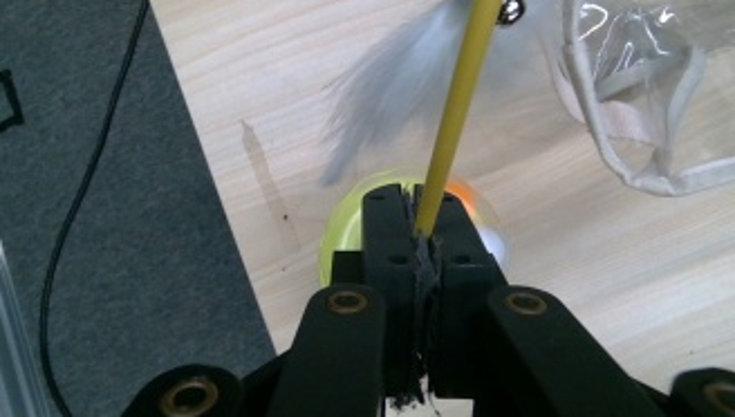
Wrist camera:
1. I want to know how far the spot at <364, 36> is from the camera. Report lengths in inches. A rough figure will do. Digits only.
12
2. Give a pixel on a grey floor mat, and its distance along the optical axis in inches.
<25, 158>, 38 in
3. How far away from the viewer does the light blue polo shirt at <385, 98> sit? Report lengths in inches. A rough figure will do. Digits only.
Not found.
